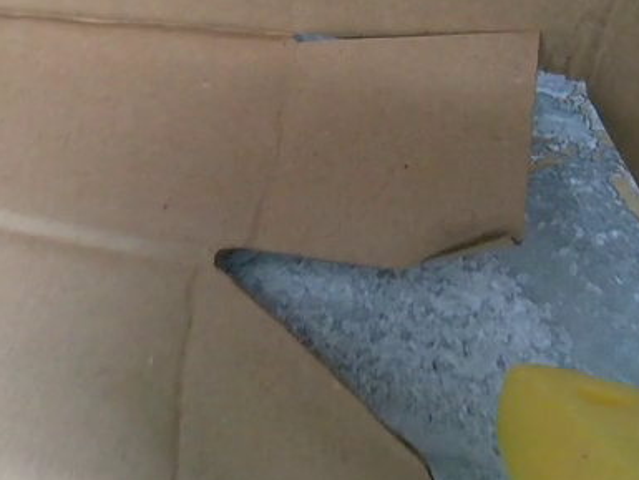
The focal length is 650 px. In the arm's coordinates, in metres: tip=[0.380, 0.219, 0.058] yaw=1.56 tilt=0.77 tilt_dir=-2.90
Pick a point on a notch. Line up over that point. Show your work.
Notch: pixel (367, 306)
Where the gripper would land: (286, 390)
Offset right in the image: about 0.017 m
Offset up in the image: about 0.016 m
Image right, in the arm's axes = (cos(yaw), sin(yaw)) = (cos(1.56), sin(1.56)) = (0.011, 1.000)
Image up, in the arm's axes = (-sin(yaw), cos(yaw)) = (-1.000, 0.011)
Move = offset right * image right + offset up * image up = 0.017 * (0.011, 1.000) + 0.016 * (-1.000, 0.011) = (-0.016, 0.017) m
Goal = tip + move = (0.380, 0.219) + (-0.016, 0.017) = (0.364, 0.236) m
Distance to move = sqrt((-0.016)^2 + 0.017^2) = 0.023 m
Lined up already (within 0.02 m)? 0.023 >= 0.02, so no
